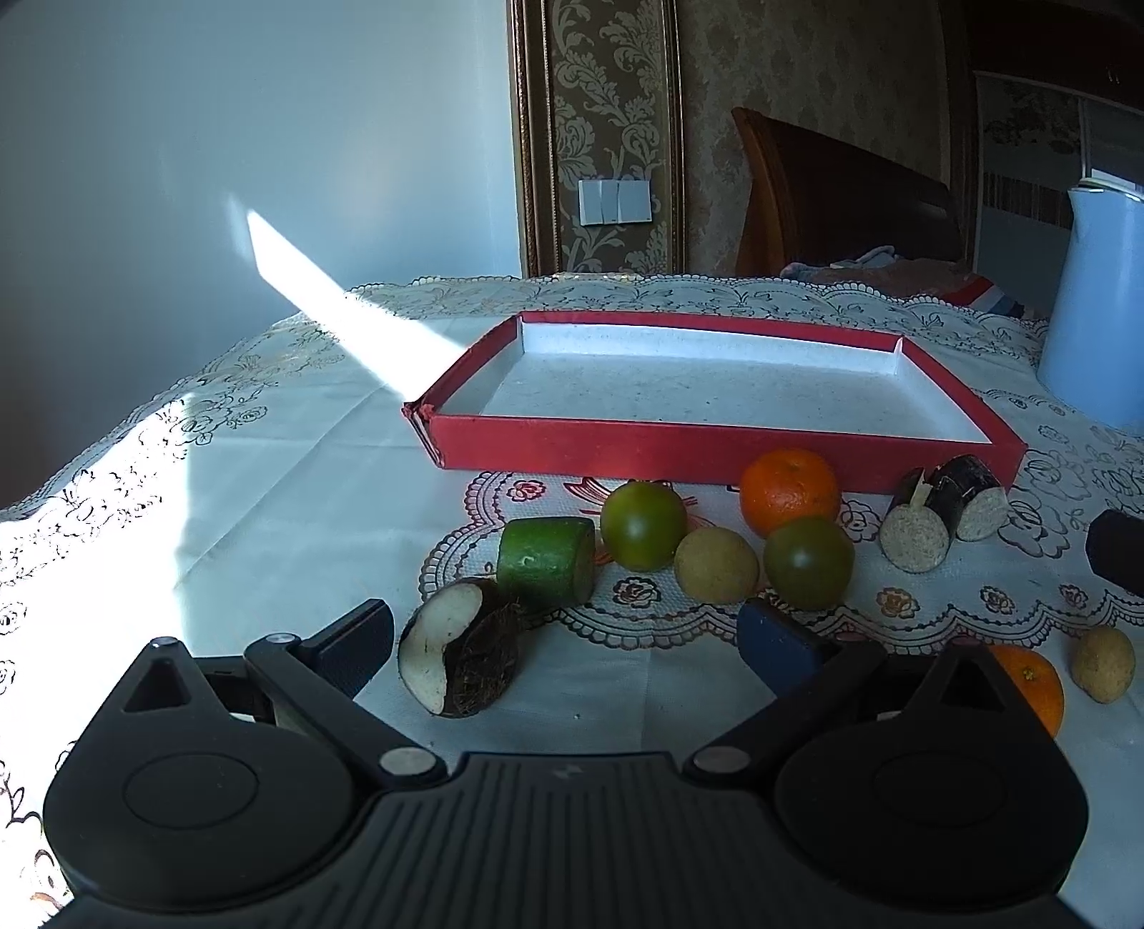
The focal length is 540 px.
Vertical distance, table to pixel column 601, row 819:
82 millimeters.
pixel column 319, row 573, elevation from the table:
0 millimeters.
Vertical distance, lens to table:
139 millimeters.
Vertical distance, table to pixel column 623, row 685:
0 millimeters.
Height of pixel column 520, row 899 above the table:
86 millimeters.
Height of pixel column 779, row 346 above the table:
19 millimeters.
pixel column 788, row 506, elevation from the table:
21 millimeters.
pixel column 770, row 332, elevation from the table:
28 millimeters.
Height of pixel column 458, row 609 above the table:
36 millimeters.
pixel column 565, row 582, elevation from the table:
17 millimeters.
